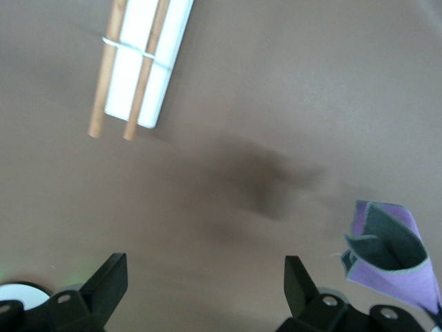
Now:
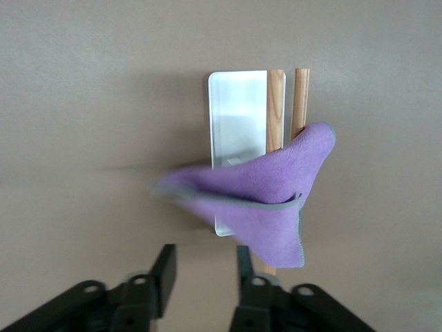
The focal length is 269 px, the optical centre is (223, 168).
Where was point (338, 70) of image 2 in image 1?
[250, 9]
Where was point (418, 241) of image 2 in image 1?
[284, 218]
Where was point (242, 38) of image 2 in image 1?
out of view
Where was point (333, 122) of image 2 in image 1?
[232, 56]
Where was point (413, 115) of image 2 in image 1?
[310, 90]
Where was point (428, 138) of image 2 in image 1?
[319, 120]
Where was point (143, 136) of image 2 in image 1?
out of view
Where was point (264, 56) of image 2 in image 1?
out of view
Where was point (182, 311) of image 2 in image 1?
[43, 168]
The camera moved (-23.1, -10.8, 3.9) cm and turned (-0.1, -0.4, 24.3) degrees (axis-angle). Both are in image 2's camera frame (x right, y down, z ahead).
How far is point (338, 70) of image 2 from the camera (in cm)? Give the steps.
In image 1: (250, 9)
Lens distortion: small
With the camera's turn undone = (250, 9) rotated by (0.1, 0.4, -24.3) degrees = (184, 11)
Parallax in x = 184 - 338 = -154 px
Pixels from centre = 184 - 223 = -39 px
Depth = (focal length * move right - pixels from centre * move ahead) / parallax = (269 * (-23.1) - (-39) * 3.9) / (-154) = (-6213.9 - (-152.1)) / (-154) = -6061.8 / (-154) = 39.4 cm
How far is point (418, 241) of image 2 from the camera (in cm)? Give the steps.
In image 1: (284, 218)
Lens distortion: small
With the camera's turn undone = (284, 218) rotated by (0.1, 0.4, -24.3) degrees = (301, 188)
Parallax in x = 301 - 418 = -117 px
Pixels from centre = 301 - 223 = 78 px
Depth = (focal length * move right - pixels from centre * move ahead) / parallax = (269 * (-23.1) - 78 * 3.9) / (-117) = (-6213.9 - 304.2) / (-117) = -6518.1 / (-117) = 55.7 cm
